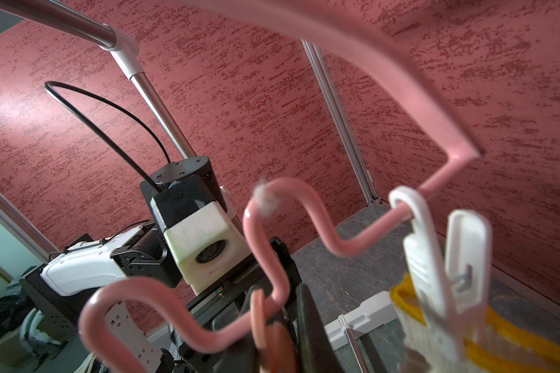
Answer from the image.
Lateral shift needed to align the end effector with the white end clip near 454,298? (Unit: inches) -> 2.5 in to the right, approximately.
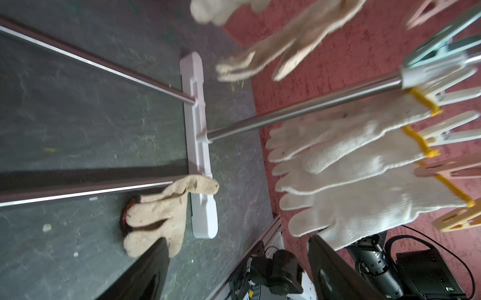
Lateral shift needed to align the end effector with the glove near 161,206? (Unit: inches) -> 4.7 in to the left, approximately.
